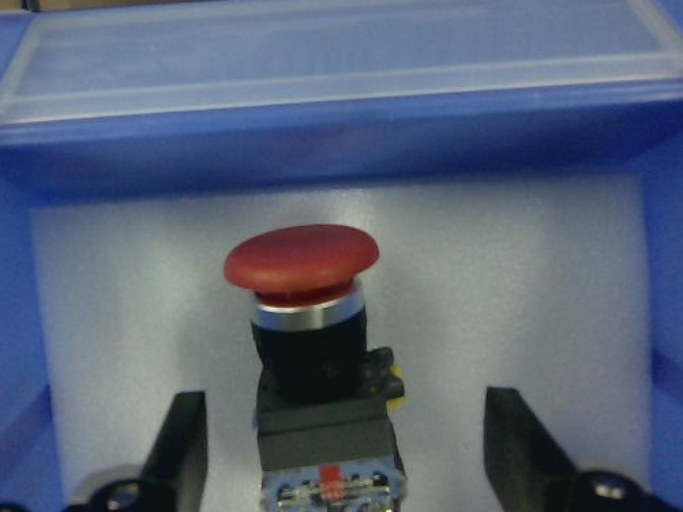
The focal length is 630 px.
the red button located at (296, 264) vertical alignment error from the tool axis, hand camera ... 4 cm up
